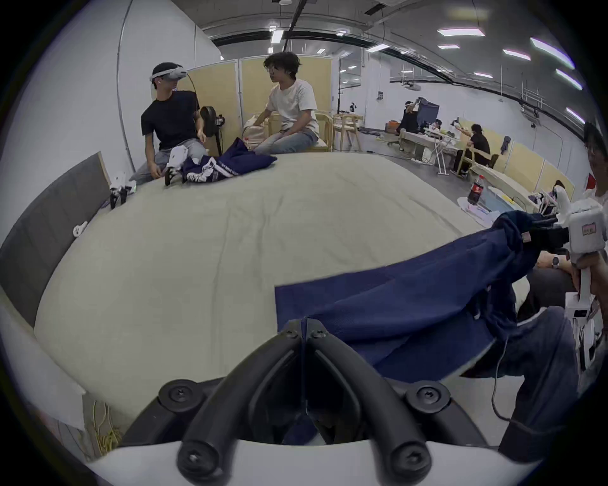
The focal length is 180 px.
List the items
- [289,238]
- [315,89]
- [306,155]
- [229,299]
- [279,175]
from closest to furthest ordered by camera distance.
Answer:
[229,299] < [289,238] < [279,175] < [306,155] < [315,89]

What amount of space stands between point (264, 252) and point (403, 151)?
15.252 ft

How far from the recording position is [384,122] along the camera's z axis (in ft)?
19.83

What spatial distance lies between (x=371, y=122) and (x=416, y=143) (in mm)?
4136

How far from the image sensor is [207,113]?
49.09 inches

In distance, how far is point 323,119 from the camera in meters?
1.41

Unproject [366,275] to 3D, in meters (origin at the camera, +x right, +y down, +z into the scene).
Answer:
(0.116, 0.058, 0.318)

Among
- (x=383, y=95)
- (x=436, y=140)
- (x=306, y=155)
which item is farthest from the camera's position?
(x=383, y=95)

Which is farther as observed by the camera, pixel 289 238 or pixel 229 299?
pixel 289 238

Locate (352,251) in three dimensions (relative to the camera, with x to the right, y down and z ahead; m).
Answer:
(0.103, 0.016, 0.370)

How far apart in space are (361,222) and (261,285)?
0.970 feet

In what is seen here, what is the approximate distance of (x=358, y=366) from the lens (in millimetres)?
63

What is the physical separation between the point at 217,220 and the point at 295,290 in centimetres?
31.9

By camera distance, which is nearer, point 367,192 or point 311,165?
point 367,192

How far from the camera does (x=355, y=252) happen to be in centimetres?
36.7

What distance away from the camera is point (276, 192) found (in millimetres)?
579

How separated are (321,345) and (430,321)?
250mm

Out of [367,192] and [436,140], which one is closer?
[367,192]

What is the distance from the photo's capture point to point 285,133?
4.086 ft

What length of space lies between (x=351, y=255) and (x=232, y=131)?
197.9cm

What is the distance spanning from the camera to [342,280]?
1.015ft

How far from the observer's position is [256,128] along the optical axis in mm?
1501

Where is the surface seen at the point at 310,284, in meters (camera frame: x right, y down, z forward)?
(0.011, 0.071, 0.305)
